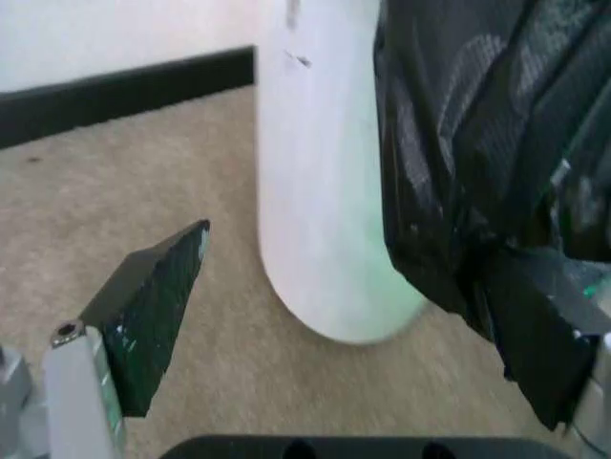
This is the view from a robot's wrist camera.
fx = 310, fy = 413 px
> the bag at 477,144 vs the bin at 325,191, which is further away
The bin
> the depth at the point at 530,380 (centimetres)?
8.6 centimetres
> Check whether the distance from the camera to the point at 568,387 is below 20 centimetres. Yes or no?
Yes
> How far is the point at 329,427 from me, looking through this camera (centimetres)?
28.7 centimetres
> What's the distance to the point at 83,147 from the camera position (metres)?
0.402 metres
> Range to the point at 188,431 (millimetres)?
265 millimetres
